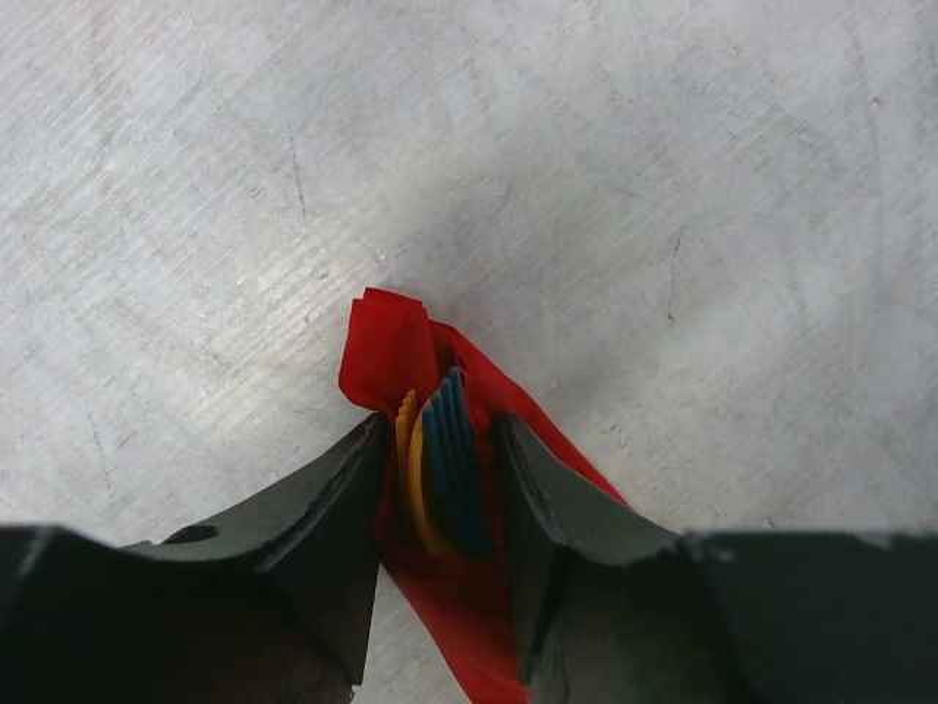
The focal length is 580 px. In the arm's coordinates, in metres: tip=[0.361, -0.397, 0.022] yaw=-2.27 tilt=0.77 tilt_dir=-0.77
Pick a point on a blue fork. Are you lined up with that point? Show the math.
Blue fork: at (447, 429)
Where the gripper would land if lowered vertically: (446, 424)
Offset right in the picture ≈ 0.000 m
Offset up in the picture ≈ 0.001 m
Picture right, in the arm's axes = (cos(yaw), sin(yaw)) = (cos(-2.27), sin(-2.27)) = (-0.644, -0.765)
Picture up, in the arm's axes = (-sin(yaw), cos(yaw)) = (0.765, -0.644)
Move = offset right × picture right + offset up × picture up = 0.000 × (-0.644, -0.765) + 0.001 × (0.765, -0.644) = (0.001, -0.001) m
Goal = tip + move = (0.361, -0.397) + (0.001, -0.001) = (0.362, -0.398) m
Distance to move = √(0.001² + (-0.001)²) = 0.001 m
Lined up (within 0.02 m)? 0.001 < 0.02, so yes
